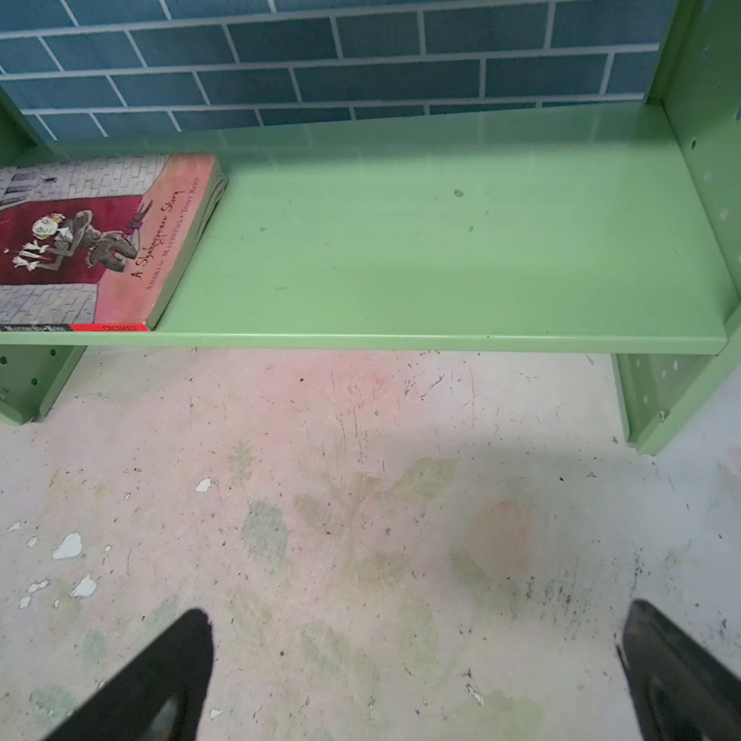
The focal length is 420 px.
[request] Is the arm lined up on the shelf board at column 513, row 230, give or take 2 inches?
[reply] No.
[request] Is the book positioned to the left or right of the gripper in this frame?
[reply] Left.
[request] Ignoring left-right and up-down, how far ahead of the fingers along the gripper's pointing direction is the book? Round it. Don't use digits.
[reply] Eight inches.
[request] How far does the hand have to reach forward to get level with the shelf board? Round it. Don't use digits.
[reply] Seven inches.
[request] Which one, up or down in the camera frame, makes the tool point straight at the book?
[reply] Up.
